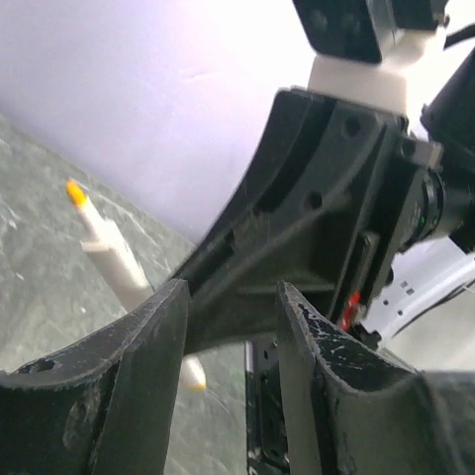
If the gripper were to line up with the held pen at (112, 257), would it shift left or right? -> Left.
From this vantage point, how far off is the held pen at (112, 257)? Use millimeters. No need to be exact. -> 131 mm.
